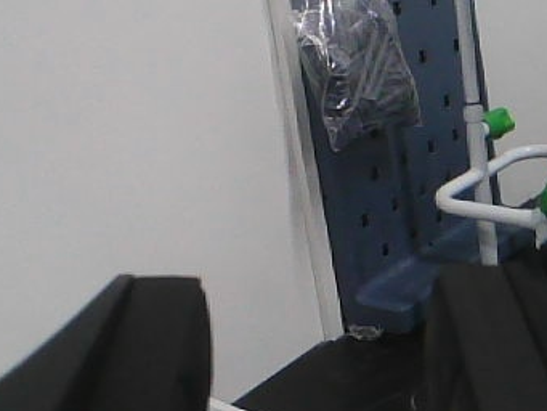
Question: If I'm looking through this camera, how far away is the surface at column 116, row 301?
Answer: 10.7 centimetres

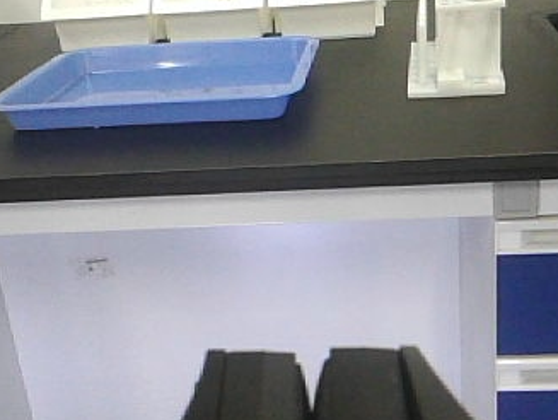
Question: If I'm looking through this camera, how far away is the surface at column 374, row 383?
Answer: 10.7 centimetres

